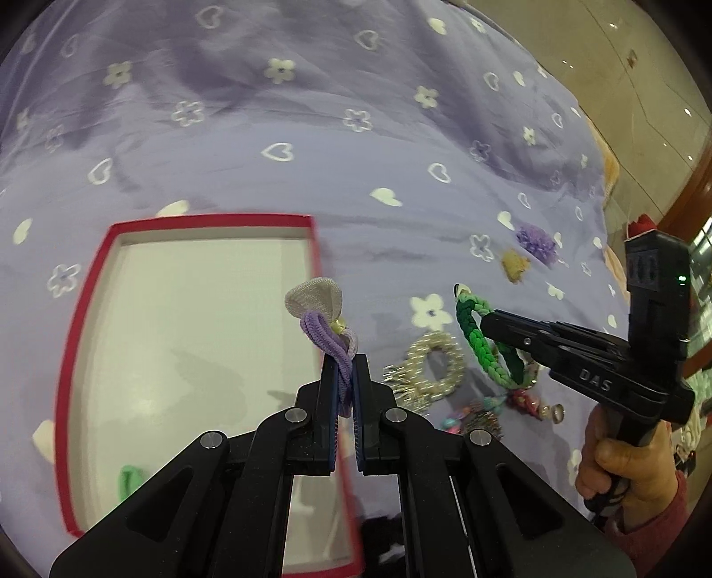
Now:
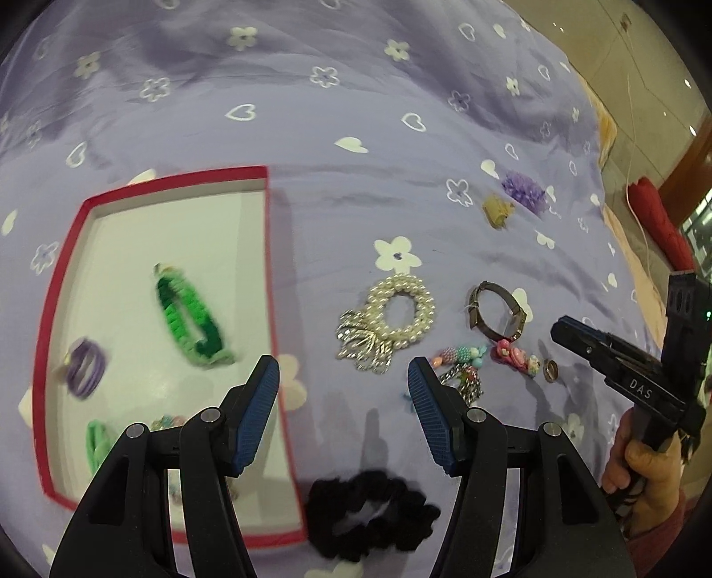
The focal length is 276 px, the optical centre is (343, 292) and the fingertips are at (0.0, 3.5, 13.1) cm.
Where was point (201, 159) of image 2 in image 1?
[237, 197]
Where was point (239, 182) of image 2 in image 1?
[280, 229]
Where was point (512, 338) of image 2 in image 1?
[527, 387]
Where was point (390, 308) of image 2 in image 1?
[427, 364]
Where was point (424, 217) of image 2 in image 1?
[452, 273]
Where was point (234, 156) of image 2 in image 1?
[271, 198]
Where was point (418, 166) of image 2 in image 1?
[445, 221]
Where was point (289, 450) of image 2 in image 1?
[345, 490]
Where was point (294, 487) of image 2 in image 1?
[348, 524]
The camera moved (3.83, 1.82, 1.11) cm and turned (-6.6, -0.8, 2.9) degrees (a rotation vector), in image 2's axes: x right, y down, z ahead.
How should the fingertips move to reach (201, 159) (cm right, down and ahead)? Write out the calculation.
Same point in image 1: (237, 197)
Lens distortion: too large to triangulate
Depth ≈ 24.0 cm
Right of the camera ≈ -15.1 cm
Down from the camera ≈ -14.2 cm
From the fingertips = (right, down, depth) - fingertips = (-15.1, -14.2, 24.0) - (0.0, 3.5, 13.1) = (-15.1, -17.7, 10.9) cm
Would closing now pinch that exact spot? no
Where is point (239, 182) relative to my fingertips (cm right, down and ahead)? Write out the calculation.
Same point in image 1: (280, 229)
Lens distortion: too large to triangulate
Depth ≈ 23.4 cm
Right of the camera ≈ -9.9 cm
Down from the camera ≈ -10.5 cm
From the fingertips = (right, down, depth) - fingertips = (-9.9, -10.5, 23.4) - (0.0, 3.5, 13.1) = (-9.9, -14.0, 10.3) cm
Would closing now pinch that exact spot? no
